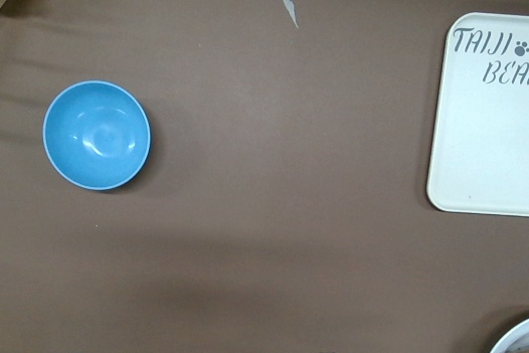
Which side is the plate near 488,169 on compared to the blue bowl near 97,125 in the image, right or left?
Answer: right
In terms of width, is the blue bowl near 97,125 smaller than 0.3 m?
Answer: yes
